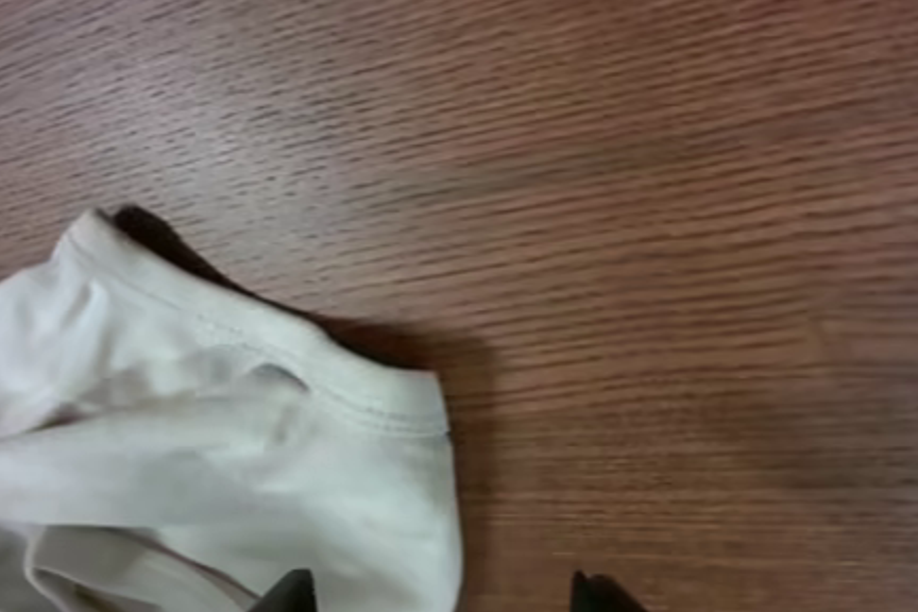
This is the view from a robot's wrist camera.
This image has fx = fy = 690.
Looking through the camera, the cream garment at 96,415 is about 207 millimeters away.
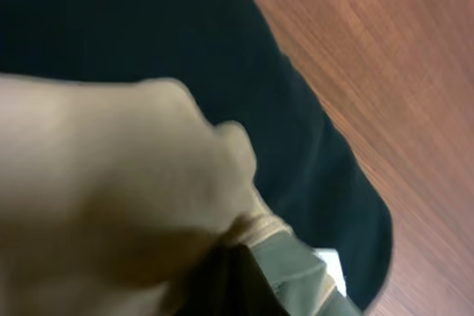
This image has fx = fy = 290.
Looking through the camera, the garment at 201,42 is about 142 millimeters away.
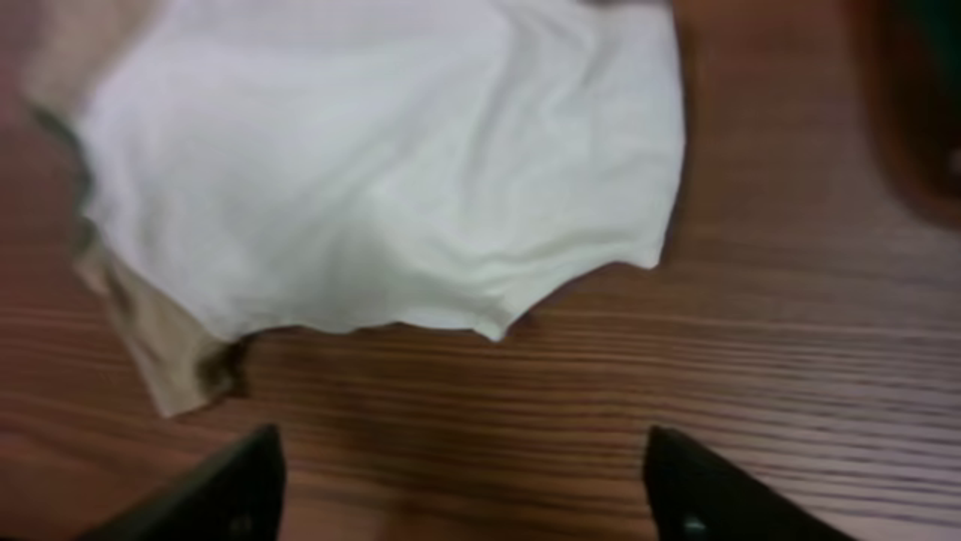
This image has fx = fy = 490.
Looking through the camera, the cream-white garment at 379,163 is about 281 millimeters away.
